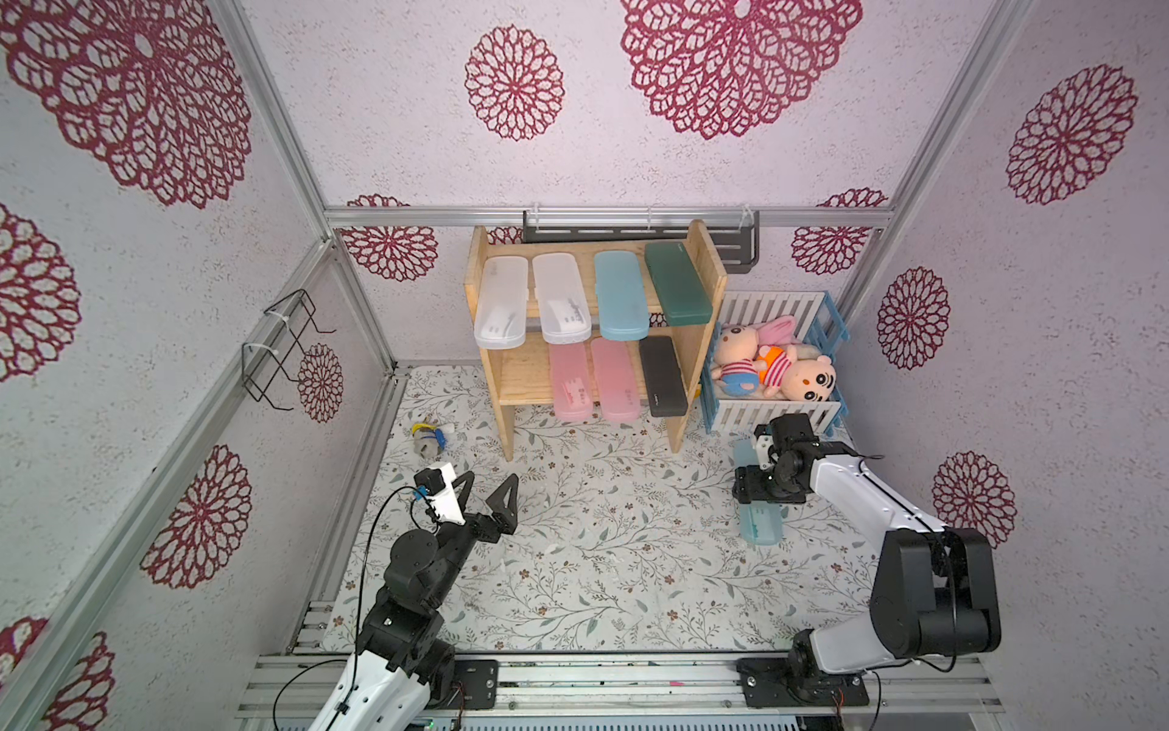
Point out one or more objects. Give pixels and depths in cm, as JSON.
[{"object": "black pencil case", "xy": [665, 383], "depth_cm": 89.6}, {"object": "small toy figure", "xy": [428, 441], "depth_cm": 101.6}]
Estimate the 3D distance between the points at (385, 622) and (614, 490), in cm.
53.8
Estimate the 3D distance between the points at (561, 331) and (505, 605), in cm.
52.4
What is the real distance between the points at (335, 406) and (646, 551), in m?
0.760
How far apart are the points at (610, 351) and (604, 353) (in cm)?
1.5
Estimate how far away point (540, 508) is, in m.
0.971
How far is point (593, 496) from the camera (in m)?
0.986
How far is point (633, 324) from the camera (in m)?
0.669
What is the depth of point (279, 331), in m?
0.791
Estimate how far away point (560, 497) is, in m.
0.983
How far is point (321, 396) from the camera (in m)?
0.977
